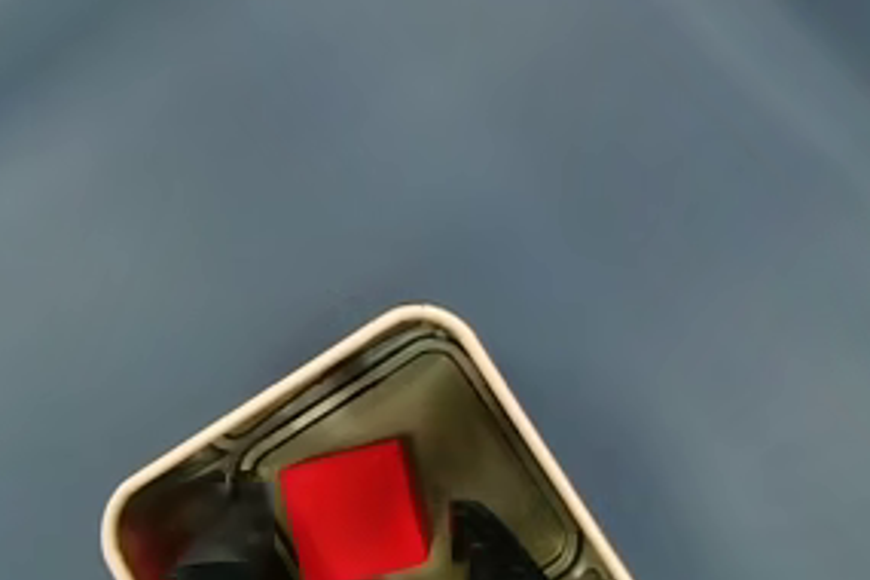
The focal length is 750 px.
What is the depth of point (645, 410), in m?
0.183
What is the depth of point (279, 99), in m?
0.201
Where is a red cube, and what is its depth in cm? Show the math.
Pixel: (352, 517)
Edges: (291, 533), (418, 500)
Size in pixels = √((418 − 291)² + (533 − 500)²) = 131 px
Real size ≈ 2.7 cm
Distance = focal length × real size ÷ size in pixels = 750 × 2.7 ÷ 131 = 15.5 cm
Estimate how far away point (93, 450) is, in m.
0.198
